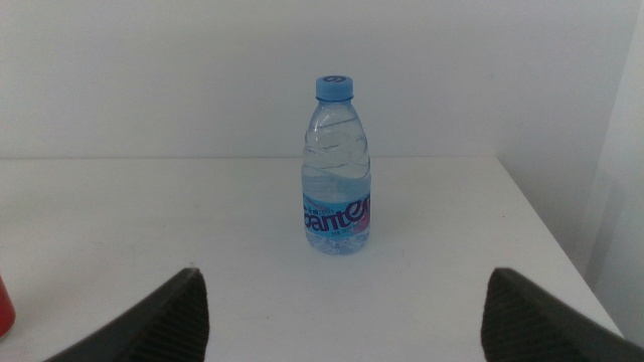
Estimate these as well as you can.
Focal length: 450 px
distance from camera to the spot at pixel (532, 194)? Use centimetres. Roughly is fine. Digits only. 67
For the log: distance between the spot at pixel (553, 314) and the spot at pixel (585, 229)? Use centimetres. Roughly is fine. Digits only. 68
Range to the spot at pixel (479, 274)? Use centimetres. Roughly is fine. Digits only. 42
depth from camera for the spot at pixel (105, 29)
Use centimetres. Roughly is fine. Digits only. 58
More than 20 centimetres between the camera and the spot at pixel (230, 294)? yes
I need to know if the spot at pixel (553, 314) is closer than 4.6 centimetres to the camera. no
